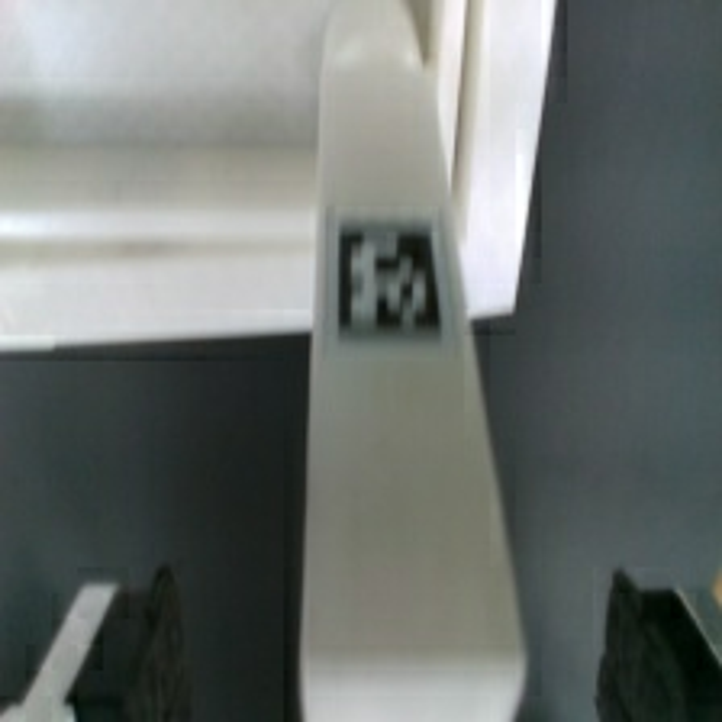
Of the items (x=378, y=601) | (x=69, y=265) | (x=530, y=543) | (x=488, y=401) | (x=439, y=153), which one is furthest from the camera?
(x=530, y=543)

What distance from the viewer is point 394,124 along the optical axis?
0.13m

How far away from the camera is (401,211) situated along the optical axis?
11.4 centimetres

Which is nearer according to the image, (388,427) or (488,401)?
(388,427)

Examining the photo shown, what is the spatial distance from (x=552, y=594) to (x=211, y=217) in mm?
244

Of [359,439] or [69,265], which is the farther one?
[69,265]

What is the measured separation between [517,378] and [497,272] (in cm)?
6.8

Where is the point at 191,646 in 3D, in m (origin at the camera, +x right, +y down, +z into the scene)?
(-0.111, 0.105, 0.326)

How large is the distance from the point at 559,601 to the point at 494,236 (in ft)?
0.62

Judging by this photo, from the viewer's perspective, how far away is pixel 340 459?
0.282ft

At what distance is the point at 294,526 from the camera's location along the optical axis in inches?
11.12

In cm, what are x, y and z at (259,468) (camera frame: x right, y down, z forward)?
(-5.5, 3.3, 26.4)

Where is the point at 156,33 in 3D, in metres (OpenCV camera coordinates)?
(-0.071, -0.061, 0.173)

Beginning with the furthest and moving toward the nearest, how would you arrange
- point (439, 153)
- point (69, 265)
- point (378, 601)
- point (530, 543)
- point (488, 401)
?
point (530, 543) > point (488, 401) > point (69, 265) > point (439, 153) > point (378, 601)

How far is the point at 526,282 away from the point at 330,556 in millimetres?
165

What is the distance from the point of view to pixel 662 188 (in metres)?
0.20

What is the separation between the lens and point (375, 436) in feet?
0.29

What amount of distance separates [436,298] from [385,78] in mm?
52

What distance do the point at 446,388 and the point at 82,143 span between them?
0.519 feet

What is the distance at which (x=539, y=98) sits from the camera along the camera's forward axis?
0.522 ft

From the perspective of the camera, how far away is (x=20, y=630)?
1.038 ft

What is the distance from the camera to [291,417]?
249mm

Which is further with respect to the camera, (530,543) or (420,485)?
(530,543)
